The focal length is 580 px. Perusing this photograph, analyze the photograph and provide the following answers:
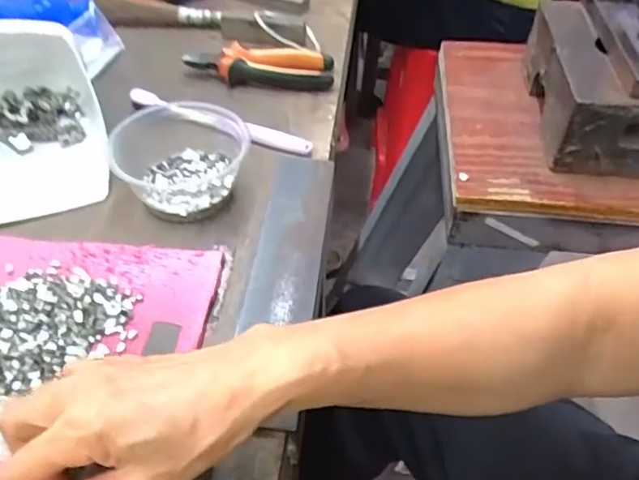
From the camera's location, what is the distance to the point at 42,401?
0.278m

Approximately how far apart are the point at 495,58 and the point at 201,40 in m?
0.359

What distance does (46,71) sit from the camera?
556 millimetres

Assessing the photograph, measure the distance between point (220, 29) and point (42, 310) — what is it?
41.4 centimetres

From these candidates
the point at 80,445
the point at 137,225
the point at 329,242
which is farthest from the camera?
the point at 329,242

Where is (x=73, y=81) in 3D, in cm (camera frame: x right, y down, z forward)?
(-23.7, -15.2, 55.6)

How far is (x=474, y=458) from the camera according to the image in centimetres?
50.0

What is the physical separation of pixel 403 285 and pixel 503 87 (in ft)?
1.738

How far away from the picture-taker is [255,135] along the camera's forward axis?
1.719ft

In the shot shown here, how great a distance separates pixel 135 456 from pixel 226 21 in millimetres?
522

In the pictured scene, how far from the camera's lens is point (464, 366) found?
0.311 metres

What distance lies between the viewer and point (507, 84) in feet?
2.226

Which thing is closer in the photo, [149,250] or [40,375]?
[40,375]

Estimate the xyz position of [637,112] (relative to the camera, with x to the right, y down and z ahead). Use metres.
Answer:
(0.280, -0.112, 0.509)

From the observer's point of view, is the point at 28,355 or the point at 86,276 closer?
the point at 28,355

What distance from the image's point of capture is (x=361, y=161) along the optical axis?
1.625 metres

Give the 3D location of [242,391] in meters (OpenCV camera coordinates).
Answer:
(-0.036, 0.071, 0.271)

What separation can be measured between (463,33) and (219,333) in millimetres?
1000

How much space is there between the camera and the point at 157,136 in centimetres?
48.6

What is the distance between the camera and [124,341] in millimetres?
366

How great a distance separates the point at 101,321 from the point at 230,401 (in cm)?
14.7

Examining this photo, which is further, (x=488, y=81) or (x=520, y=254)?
(x=488, y=81)

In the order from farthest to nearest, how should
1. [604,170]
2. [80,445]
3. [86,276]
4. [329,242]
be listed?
[329,242] → [604,170] → [86,276] → [80,445]
